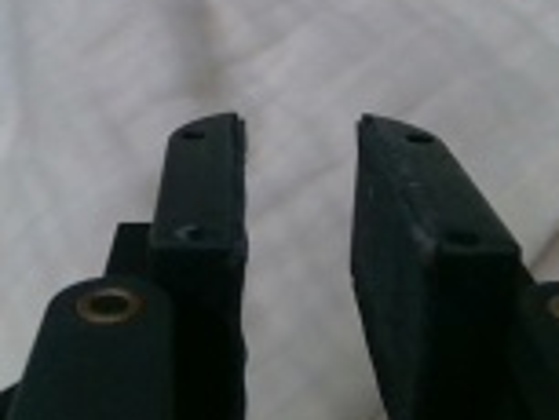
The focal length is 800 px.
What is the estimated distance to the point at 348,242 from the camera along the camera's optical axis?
153 mm

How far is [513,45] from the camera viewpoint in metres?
0.172

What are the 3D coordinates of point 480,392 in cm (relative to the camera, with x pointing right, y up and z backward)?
(1.8, -1.7, -7.7)

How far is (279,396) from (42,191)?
6.3cm

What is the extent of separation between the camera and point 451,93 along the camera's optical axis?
167 mm

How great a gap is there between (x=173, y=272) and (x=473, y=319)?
0.028 metres

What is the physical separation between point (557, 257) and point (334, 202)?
0.042 metres

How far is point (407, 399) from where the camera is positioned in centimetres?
8.0

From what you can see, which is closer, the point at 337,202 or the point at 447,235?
the point at 447,235

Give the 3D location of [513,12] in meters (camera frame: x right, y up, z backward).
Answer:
(0.051, 0.044, -0.176)

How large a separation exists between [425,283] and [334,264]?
0.251 ft

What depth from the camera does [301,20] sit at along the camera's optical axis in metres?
0.177

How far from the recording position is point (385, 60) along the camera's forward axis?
0.171 m

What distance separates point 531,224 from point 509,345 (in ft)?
0.278

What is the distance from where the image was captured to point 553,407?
2.52 inches

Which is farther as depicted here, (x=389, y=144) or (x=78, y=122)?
(x=78, y=122)

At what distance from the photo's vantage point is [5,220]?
0.515ft

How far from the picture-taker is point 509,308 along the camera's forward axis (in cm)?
7.4

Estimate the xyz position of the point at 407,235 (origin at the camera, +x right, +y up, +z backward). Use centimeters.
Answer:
(1.2, -0.2, -7.9)
